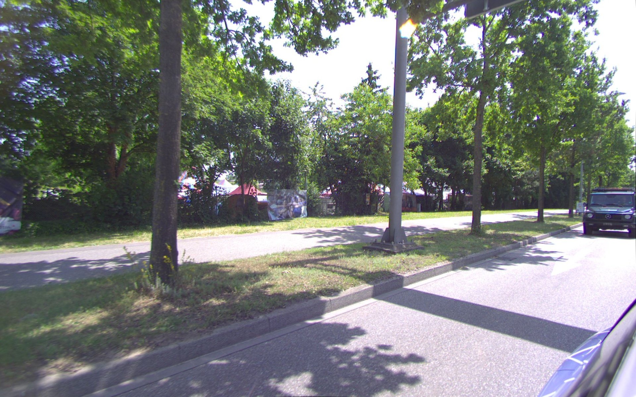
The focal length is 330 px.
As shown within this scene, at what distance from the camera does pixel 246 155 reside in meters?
18.8

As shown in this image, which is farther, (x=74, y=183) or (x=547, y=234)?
(x=547, y=234)

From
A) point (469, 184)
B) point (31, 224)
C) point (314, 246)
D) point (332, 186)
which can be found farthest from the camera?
point (469, 184)

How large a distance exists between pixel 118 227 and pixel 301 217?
10183 mm

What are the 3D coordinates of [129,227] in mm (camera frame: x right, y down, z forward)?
(-6715, 1143, 11959)

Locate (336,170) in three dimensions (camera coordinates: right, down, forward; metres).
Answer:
(1.66, -1.70, 24.09)

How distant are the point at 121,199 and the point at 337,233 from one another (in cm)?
781

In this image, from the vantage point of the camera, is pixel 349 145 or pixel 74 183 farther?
pixel 349 145

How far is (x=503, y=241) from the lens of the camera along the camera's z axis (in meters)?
10.2

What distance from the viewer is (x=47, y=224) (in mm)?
10290

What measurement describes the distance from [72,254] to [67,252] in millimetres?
242

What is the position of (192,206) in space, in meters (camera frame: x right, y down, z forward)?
(-5.38, 0.49, 14.63)

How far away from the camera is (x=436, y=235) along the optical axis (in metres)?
11.0

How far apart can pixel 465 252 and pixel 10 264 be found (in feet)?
30.2

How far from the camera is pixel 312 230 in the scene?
11498 mm

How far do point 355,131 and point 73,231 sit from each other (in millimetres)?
20786

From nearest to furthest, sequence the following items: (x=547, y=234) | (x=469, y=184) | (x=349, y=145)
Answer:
(x=547, y=234) < (x=349, y=145) < (x=469, y=184)

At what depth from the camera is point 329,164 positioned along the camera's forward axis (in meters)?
26.3

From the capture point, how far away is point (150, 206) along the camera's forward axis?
15289 mm

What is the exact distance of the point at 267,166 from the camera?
809 inches

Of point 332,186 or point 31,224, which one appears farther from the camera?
point 332,186

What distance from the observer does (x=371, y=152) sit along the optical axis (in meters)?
25.4

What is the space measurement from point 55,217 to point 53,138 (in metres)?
2.79
